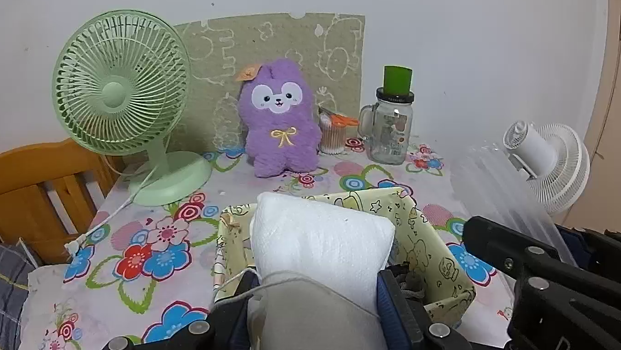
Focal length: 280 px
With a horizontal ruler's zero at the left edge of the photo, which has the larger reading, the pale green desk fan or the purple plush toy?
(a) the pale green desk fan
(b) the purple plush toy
(b)
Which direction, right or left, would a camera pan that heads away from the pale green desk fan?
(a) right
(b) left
(a)
